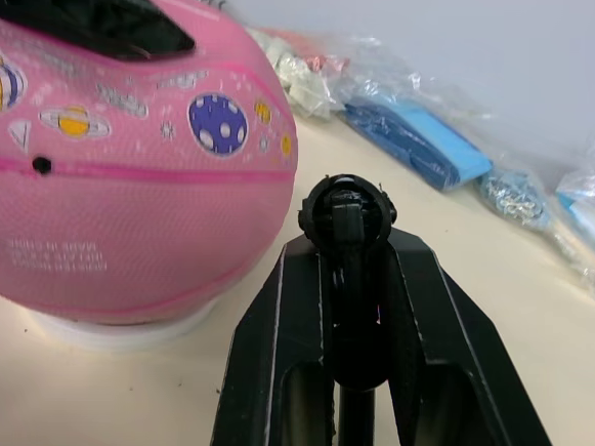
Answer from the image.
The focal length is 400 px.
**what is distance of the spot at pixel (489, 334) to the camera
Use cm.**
6.2 centimetres

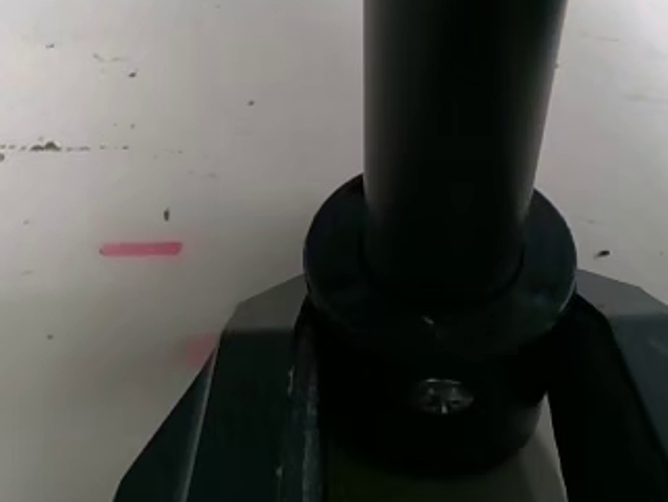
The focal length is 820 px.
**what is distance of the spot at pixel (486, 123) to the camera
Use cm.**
6.5 centimetres

